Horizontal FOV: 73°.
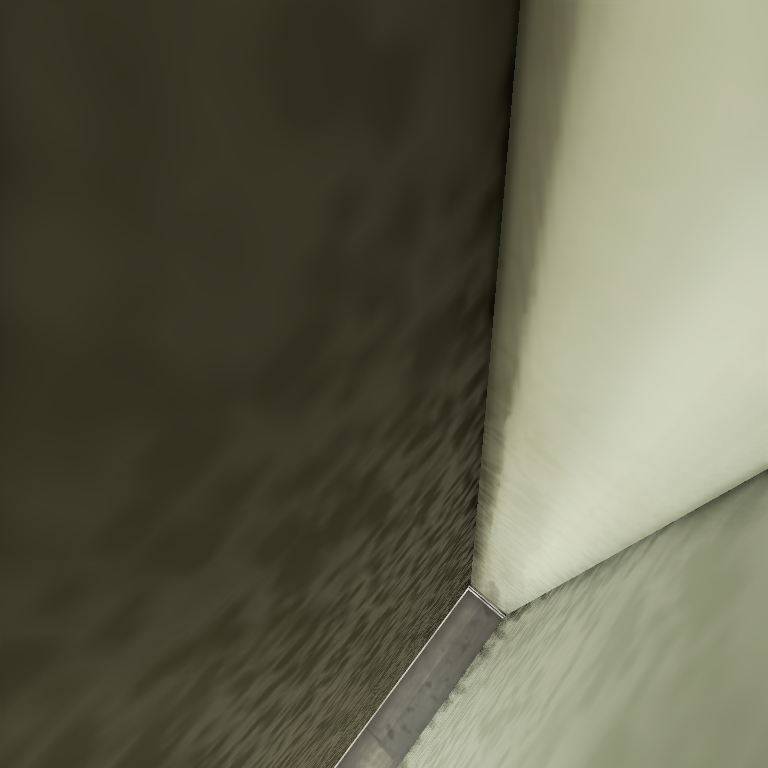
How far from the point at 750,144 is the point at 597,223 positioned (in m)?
0.059

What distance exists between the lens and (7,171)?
0.253ft

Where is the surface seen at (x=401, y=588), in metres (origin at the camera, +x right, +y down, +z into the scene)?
(0.021, 0.243, 0.612)

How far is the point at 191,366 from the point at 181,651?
0.157 m

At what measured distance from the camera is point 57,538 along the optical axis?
0.419 feet

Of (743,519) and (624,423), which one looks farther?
(624,423)

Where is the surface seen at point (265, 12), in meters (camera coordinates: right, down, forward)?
(-0.022, -0.068, 0.094)

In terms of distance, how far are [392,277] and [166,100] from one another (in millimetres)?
103

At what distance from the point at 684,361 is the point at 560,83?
12.5 cm

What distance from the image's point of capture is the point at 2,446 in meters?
0.102

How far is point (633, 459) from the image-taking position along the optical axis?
0.314 metres

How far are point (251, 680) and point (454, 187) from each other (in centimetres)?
32.2

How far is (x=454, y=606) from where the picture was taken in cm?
179.8

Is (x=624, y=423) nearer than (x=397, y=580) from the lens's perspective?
Yes

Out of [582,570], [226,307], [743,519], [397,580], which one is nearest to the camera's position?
[226,307]

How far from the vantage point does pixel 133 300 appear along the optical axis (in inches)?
4.19

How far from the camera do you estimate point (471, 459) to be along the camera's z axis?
497 mm

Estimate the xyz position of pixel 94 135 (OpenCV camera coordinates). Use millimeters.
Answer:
(-47, -40, 83)

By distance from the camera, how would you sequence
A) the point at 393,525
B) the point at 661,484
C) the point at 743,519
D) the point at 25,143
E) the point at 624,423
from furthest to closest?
1. the point at 393,525
2. the point at 661,484
3. the point at 624,423
4. the point at 743,519
5. the point at 25,143

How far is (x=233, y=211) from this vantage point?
0.372 ft

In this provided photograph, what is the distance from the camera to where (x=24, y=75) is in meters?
0.072

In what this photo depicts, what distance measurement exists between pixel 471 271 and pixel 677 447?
14.7cm

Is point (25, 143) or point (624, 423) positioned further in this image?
point (624, 423)
